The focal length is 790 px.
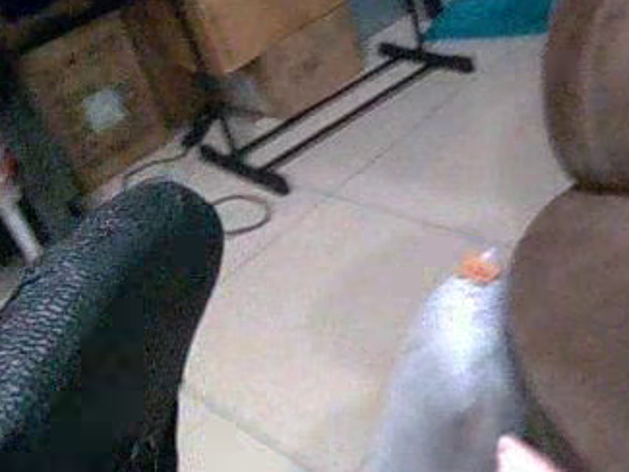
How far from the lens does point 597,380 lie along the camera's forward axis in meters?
0.675

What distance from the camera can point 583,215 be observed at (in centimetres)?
85.8

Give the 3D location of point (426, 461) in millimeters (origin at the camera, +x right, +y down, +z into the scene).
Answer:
(116, 229, 814)

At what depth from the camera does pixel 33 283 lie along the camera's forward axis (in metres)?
0.078

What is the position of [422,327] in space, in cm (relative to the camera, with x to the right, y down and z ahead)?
(11.9, 10.0, 86.3)

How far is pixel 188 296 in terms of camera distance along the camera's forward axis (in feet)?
0.317

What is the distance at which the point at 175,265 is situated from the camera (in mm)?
91

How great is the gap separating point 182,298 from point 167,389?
12mm

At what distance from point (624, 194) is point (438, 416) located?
1.103 feet

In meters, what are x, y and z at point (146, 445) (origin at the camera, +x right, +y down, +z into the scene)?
(-0.016, 0.020, 0.078)

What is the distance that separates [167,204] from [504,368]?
2.398ft

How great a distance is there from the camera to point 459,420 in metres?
0.760

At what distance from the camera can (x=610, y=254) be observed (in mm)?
774

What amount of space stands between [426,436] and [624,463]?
21.8cm

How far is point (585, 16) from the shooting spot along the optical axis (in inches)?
31.86

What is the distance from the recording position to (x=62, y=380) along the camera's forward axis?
0.069 m
